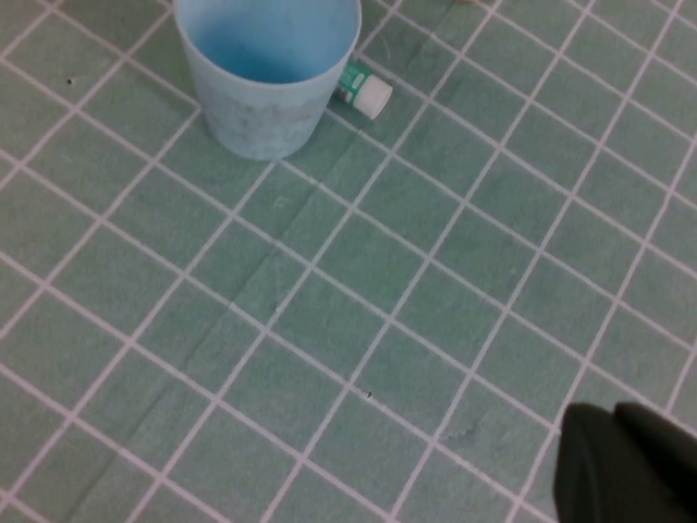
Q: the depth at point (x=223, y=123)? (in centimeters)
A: approximately 31.7 cm
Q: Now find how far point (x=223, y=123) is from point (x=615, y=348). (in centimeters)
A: approximately 24.1 cm
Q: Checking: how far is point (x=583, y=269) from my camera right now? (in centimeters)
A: approximately 37.6 cm
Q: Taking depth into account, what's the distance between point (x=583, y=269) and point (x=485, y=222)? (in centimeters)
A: approximately 6.2 cm
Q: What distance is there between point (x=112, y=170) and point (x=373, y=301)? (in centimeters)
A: approximately 15.3 cm
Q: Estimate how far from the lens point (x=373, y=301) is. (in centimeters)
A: approximately 35.1 cm
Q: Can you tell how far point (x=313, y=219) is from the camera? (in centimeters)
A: approximately 35.8 cm
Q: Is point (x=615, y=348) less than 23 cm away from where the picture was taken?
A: no
